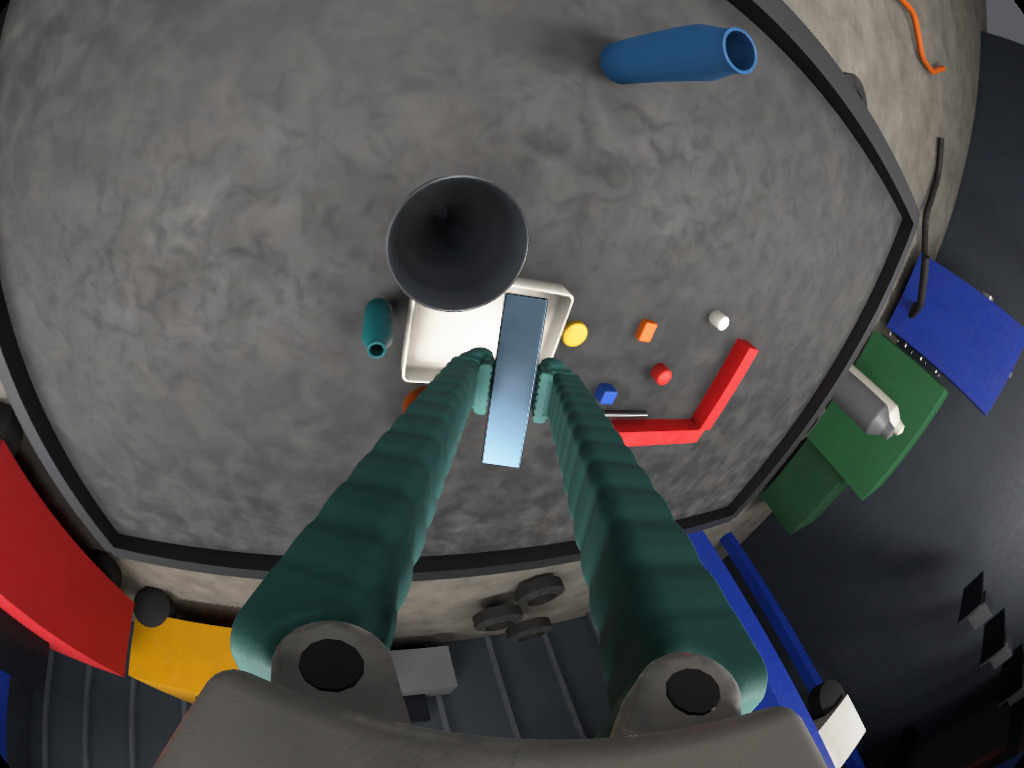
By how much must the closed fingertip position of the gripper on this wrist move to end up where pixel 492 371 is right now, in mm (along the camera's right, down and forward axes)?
(-16, -9, -14)

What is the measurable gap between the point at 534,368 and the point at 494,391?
0.036 metres

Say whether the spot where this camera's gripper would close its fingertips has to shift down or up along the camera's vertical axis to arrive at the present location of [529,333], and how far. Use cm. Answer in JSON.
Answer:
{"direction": "up", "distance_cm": 3.8}

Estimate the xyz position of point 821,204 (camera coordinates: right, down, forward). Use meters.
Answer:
(0.491, -0.285, 0.416)

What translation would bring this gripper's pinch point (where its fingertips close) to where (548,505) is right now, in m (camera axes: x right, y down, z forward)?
(0.065, 0.219, 0.358)

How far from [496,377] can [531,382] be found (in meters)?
0.027

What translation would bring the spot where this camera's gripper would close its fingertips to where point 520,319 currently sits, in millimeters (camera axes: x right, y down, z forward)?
(5, -48, -21)

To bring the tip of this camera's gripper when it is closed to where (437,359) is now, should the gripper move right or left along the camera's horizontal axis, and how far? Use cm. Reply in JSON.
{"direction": "left", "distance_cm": 8.2}

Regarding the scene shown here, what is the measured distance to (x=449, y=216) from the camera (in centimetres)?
29.3

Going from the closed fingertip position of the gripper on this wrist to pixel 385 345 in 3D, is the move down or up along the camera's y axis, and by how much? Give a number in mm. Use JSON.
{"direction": "up", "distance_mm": 32}

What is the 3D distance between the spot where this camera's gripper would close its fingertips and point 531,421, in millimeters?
218

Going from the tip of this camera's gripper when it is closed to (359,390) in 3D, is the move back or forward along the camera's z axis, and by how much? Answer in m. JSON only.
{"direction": "forward", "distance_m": 0.105}

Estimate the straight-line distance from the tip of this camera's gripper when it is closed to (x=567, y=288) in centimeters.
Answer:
15.6

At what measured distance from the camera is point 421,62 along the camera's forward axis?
22.8 cm

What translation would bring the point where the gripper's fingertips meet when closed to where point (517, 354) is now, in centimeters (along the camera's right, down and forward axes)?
(0.3, -2.2, -1.5)

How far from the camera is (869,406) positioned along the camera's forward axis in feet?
5.799

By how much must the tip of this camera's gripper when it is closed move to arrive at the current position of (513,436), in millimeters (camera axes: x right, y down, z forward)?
(0, 42, 1)

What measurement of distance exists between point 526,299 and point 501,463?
0.438 ft

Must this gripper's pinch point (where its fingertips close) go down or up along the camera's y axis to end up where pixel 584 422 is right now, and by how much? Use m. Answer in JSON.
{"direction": "down", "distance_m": 0.019}

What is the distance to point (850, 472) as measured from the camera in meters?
2.335
